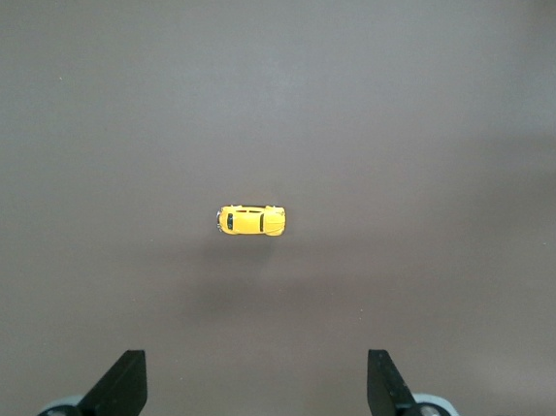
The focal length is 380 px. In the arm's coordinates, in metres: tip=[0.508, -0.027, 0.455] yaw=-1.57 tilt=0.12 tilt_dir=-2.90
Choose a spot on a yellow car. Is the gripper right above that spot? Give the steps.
Yellow car: pixel (238, 219)
Going straight down, the gripper lands at: (267, 195)
Offset right in the picture ~ -0.045 m
Offset up in the picture ~ -0.032 m
Picture right, in the arm's axes = (cos(yaw), sin(yaw)) = (cos(-1.57), sin(-1.57)) = (0.001, -1.000)
Picture up, in the arm's axes = (-sin(yaw), cos(yaw)) = (1.000, 0.001)
Move = offset right * picture right + offset up * picture up = -0.045 * (0.001, -1.000) + (-0.032) * (1.000, 0.001) = (-0.032, 0.045) m
New position = tip + move = (0.508, -0.027) + (-0.032, 0.045) = (0.476, 0.018) m
Distance to move = sqrt((-0.032)**2 + 0.045**2) = 0.055 m
Lined up (within 0.02 m)? 0.055 >= 0.02, so no
